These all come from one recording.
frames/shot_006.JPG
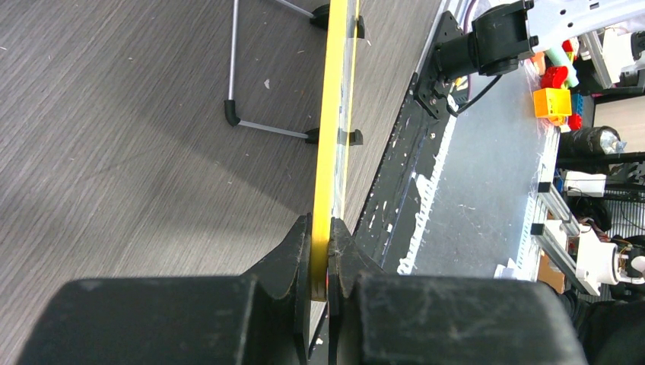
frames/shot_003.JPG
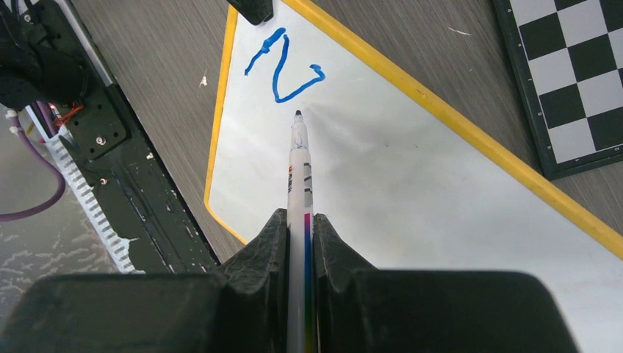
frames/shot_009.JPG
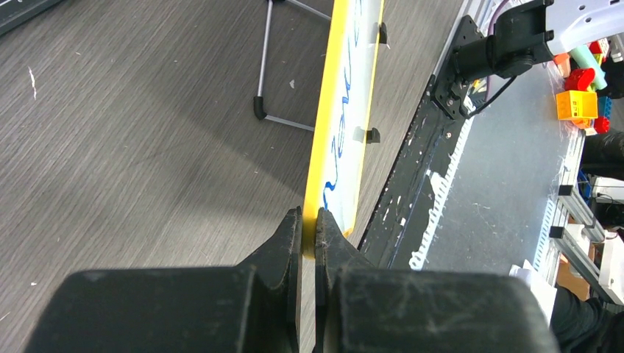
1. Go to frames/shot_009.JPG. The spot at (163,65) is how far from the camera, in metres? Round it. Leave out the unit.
0.30
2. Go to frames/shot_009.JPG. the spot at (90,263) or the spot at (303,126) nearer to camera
spot at (90,263)
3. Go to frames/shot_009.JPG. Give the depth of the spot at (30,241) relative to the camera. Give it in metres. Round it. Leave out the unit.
0.25
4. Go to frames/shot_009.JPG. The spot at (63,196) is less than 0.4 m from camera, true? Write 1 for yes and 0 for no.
1
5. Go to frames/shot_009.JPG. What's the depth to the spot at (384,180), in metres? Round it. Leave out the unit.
0.46
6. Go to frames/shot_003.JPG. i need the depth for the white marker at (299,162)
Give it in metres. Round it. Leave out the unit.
0.13
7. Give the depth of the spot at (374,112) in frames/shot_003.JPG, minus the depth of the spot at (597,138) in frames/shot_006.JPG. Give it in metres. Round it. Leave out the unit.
-2.35
